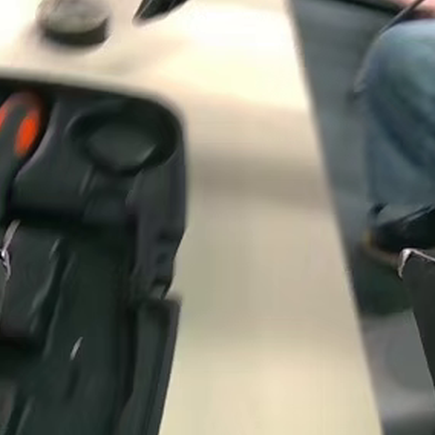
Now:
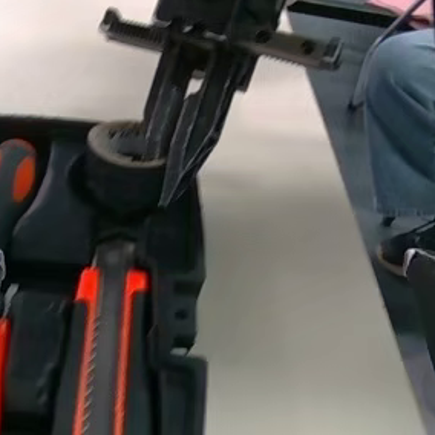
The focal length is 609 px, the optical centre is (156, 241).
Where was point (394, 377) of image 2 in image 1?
[349, 330]
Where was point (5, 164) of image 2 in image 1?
[10, 119]
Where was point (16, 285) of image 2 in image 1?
[16, 222]
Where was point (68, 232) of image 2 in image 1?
[65, 182]
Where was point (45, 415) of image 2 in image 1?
[35, 341]
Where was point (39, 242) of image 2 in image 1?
[38, 189]
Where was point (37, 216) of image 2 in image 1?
[38, 166]
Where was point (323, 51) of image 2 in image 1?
moved
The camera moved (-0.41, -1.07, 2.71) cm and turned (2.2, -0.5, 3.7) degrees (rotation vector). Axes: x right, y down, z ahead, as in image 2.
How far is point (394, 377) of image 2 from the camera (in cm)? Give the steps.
In image 1: (349, 330)
Lens distortion: small
Without the rotation = (349, 330) rotated by (-2.2, 0.5, -3.7) degrees = (362, 341)
Parallax in y = 341 - 377 = -36 px
Pixels from centre = 341 - 241 = 100 px
Depth = (focal length · move down - pixels from centre · move ahead) / parallax = (609 · (-1.07) - 100 · 2.71) / (-36) = (-651.63 - 271) / (-36) = -922.63 / (-36) = 25.6 cm
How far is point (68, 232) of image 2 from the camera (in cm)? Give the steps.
In image 1: (65, 182)
Lens distortion: small
Without the rotation = (65, 182) rotated by (-2.2, 0.5, -3.7) degrees = (68, 211)
Parallax in y = 211 - 232 = -21 px
Pixels from centre = 211 - 241 = -30 px
Depth = (focal length · move down - pixels from centre · move ahead) / parallax = (609 · (-1.07) - (-30) · 2.71) / (-21) = (-651.63 - (-81.3)) / (-21) = -570.33 / (-21) = 27.2 cm
